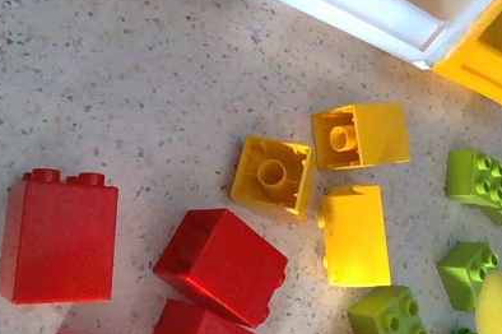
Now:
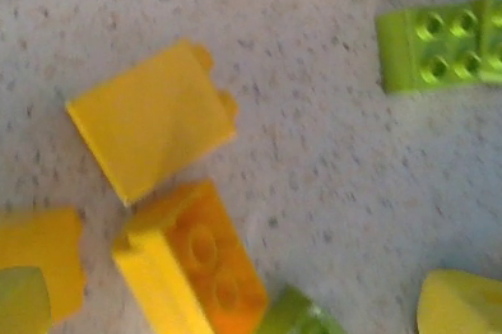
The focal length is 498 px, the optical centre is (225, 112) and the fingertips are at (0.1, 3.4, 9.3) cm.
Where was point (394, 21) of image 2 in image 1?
[463, 154]
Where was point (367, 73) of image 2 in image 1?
[440, 180]
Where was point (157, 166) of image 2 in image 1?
[378, 156]
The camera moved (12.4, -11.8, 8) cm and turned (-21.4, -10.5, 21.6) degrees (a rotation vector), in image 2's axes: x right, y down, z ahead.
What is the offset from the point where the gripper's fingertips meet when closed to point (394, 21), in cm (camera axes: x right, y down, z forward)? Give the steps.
Same point in image 1: (463, 154)
Lens distortion: small
With the camera's turn undone = (463, 154) rotated by (21.4, 10.5, -21.6) degrees = (571, -171)
Parallax in y = -171 - 21 = -192 px
Pixels from centre = -171 - 112 = -283 px
Depth = (focal length × move down - pixels from centre × move ahead) / parallax = (498 × (-11.8) - (-283) × 8) / (-192) = (-5876.4 - (-2264)) / (-192) = -3612.4 / (-192) = 18.8 cm
Right of the camera = (x - centre x) × depth / focal length = (394 - 225) × 18.8 / 498 = 6.4 cm
Down from the camera = (y - centre y) × depth / focal length = (21 - 112) × 18.8 / 498 = -3.4 cm
Offset = (right, down, depth) - fingertips = (6.4, -3.4, 18.8) - (0.1, 3.4, 9.3) = (6.3, -6.8, 9.5) cm
Is that point where the fingertips would close? no
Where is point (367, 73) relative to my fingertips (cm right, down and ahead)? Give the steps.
Same point in image 1: (440, 180)
Lens distortion: small
With the camera's turn undone = (440, 180) rotated by (21.4, 10.5, -21.6) degrees = (547, -127)
Parallax in y = -127 - 73 = -200 px
Pixels from centre = -127 - 112 = -239 px
Depth = (focal length × move down - pixels from centre × move ahead) / parallax = (498 × (-11.8) - (-239) × 8) / (-200) = (-5876.4 - (-1912)) / (-200) = -3964.4 / (-200) = 19.8 cm
Right of the camera = (x - centre x) × depth / focal length = (367 - 225) × 19.8 / 498 = 5.6 cm
Down from the camera = (y - centre y) × depth / focal length = (73 - 112) × 19.8 / 498 = -1.6 cm
Offset = (right, down, depth) - fingertips = (5.6, -1.6, 19.8) - (0.1, 3.4, 9.3) = (5.5, -5.0, 10.5) cm
Is that point where the fingertips would close? no
